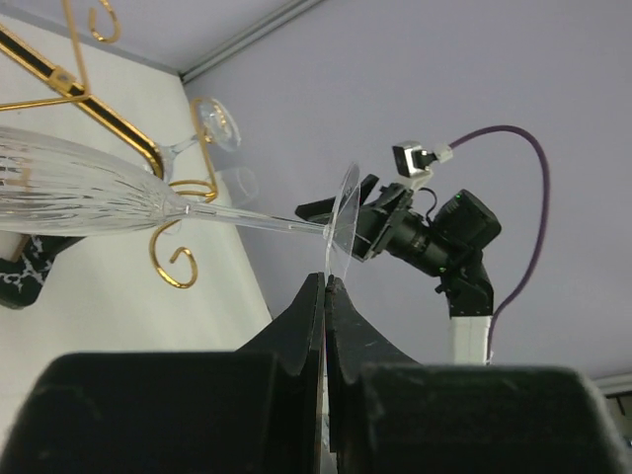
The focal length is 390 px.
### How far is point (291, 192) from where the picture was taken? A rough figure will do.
approximately 98 cm

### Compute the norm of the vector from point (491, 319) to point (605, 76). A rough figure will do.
approximately 56 cm

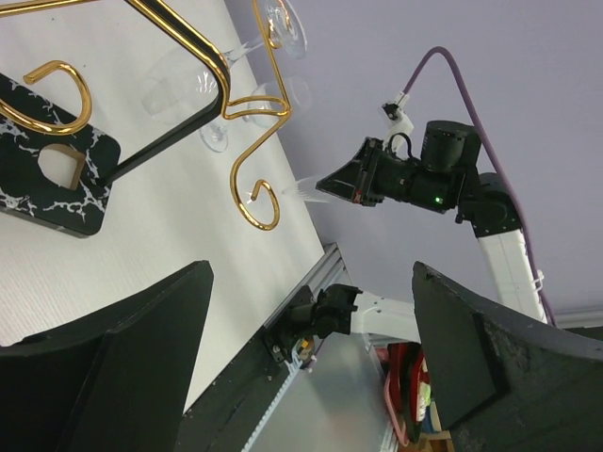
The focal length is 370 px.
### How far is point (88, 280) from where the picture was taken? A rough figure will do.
approximately 43 cm

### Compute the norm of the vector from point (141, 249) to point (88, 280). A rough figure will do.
approximately 8 cm

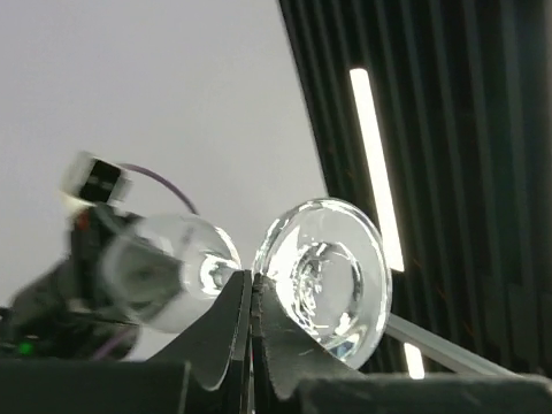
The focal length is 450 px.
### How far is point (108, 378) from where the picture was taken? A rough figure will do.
approximately 3 cm

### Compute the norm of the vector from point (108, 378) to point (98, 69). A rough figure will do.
approximately 76 cm

